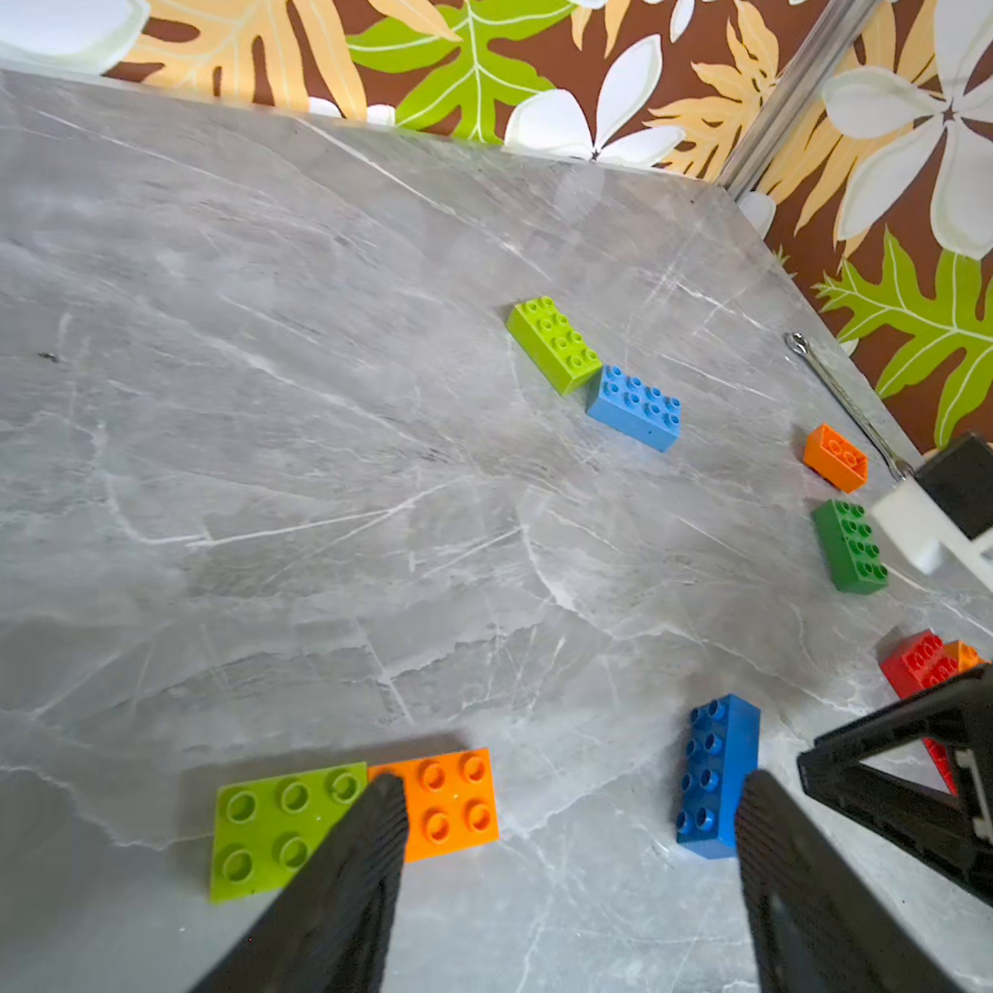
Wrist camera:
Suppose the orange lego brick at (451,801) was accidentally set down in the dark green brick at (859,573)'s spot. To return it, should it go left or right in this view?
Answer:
Left.
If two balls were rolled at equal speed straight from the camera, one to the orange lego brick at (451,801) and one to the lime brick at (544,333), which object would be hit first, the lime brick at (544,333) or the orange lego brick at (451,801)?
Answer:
The orange lego brick.
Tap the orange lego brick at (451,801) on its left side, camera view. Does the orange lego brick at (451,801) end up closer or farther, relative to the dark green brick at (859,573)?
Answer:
Closer.
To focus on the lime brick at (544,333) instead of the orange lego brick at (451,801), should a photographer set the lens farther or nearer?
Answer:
Farther.
